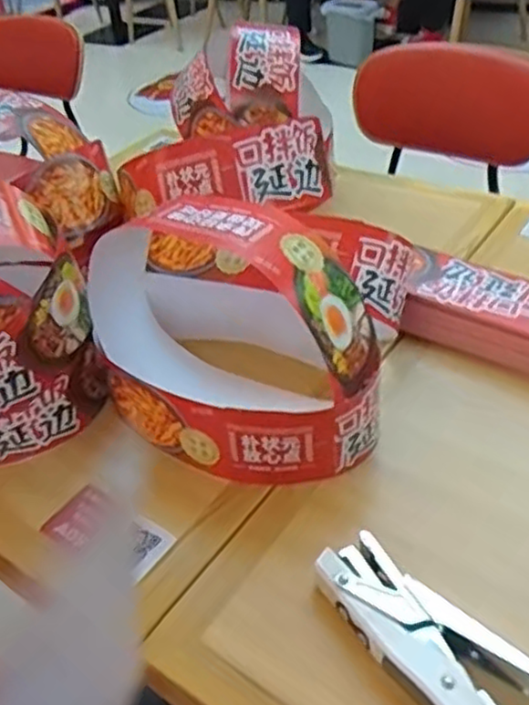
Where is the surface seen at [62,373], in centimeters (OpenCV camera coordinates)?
(-16.7, 1.7, 57.4)

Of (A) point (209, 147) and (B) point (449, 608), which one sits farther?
(A) point (209, 147)

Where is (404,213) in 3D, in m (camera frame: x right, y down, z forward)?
(0.188, -0.187, 0.953)

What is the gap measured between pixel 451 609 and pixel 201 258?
36.8cm

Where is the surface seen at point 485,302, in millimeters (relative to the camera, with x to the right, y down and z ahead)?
(205, -47, 663)

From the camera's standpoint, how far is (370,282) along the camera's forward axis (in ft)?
2.01

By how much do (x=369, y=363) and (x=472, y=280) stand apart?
20.3 cm

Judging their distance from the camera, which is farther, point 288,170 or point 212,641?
point 288,170

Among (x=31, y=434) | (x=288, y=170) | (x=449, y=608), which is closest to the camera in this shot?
(x=449, y=608)

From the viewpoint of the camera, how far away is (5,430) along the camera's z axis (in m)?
0.57

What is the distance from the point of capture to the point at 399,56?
49.09 inches

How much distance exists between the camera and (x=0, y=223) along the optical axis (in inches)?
21.53

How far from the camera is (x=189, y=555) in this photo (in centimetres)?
51.4

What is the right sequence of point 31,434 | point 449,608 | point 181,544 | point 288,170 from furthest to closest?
point 288,170
point 31,434
point 181,544
point 449,608

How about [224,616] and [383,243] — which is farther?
[383,243]

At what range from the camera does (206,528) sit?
530mm

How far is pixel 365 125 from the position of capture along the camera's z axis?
1334 mm

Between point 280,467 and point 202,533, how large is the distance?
0.08 meters

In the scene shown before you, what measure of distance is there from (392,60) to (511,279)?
728 mm

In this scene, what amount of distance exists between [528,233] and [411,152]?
0.62 meters

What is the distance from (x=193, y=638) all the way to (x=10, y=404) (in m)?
0.24

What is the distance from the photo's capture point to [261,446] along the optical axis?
53.4 centimetres

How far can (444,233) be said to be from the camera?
0.94 m
